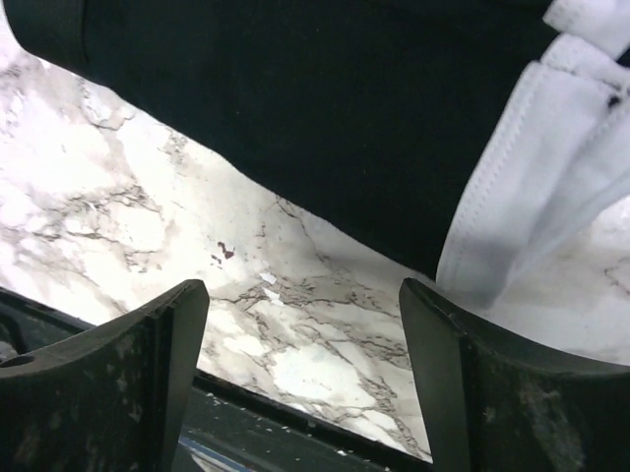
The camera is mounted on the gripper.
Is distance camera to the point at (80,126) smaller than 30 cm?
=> yes
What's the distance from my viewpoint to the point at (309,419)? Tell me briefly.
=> Depth: 22.0 cm.
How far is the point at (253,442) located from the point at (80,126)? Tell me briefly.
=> Approximately 21.8 cm.
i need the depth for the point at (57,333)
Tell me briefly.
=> Depth: 31.5 cm.
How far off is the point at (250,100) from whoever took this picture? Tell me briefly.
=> Estimated at 12.5 cm.
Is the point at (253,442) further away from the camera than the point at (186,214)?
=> yes
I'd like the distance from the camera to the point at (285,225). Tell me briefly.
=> About 16.9 cm from the camera.
